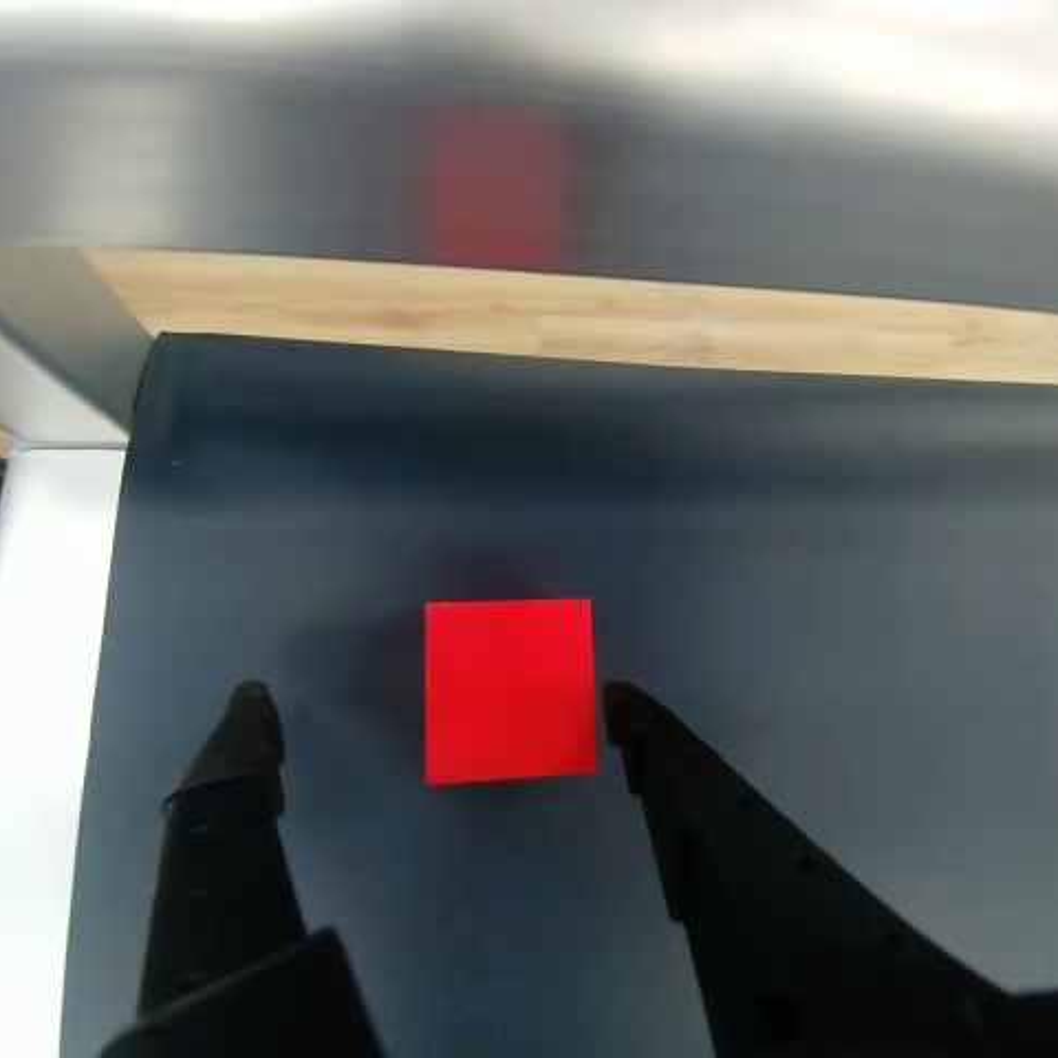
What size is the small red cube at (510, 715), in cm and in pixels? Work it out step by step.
Actual size ≈ 2.9 cm
Opposite edges: (507, 603), (512, 777)
Apparent size = √((512 - 507)² + (777 - 603)²) = 174 px
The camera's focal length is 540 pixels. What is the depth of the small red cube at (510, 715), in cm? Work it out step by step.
Depth = focal length × actual size / apparent size = 540 × 2.9 / 174 = 9.0 cm
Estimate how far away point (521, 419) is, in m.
0.140
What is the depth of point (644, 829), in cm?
12.1
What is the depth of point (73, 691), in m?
0.112
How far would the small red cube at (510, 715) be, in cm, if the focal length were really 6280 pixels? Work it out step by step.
Depth = focal length × actual size / apparent size = 6280 × 2.9 / 174 = 104.7 cm
